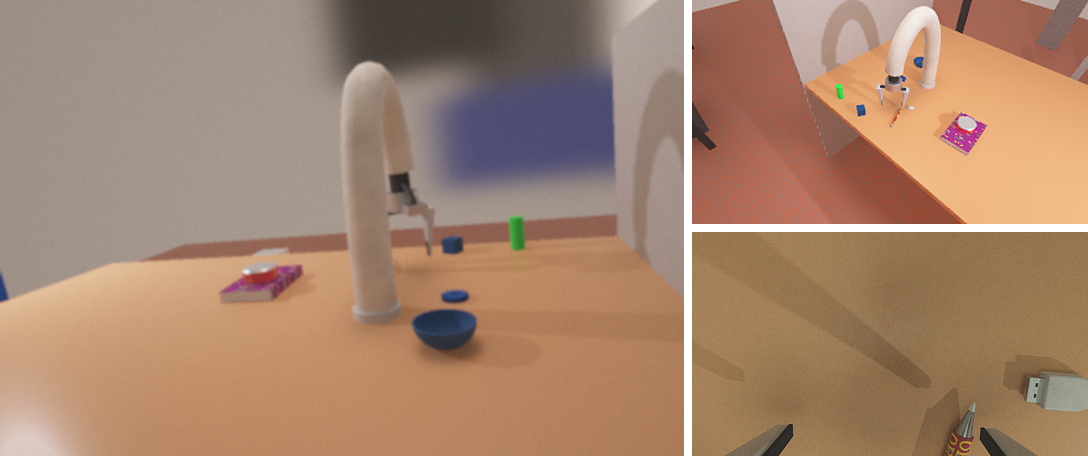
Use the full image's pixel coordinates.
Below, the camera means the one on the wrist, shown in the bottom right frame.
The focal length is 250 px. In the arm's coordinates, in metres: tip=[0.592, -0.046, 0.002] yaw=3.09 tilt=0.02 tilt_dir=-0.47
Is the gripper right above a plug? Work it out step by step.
Plug: at (1058, 391)
Spot straight below the gripper: (887, 414)
Gap right in the image ≈ 0.093 m
Gap up in the image ≈ 0.021 m
Image right, in the arm's axes = (cos(yaw), sin(yaw)) = (cos(3.09), sin(3.09)) = (-0.999, 0.052)
Image up, in the arm's axes = (-sin(yaw), cos(yaw)) = (-0.052, -0.999)
Move = gap right × image right + gap up × image up = 0.093 × (-0.999, 0.052) + 0.021 × (-0.052, -0.999) = (-0.094, -0.016) m
New position = tip + move = (0.592, -0.046) + (-0.094, -0.016) = (0.498, -0.062) m
Length of the move = √((-0.094)² + (-0.016)²) = 0.095 m
Lined up (within 0.02 m)? 0.095 ≥ 0.02, so no
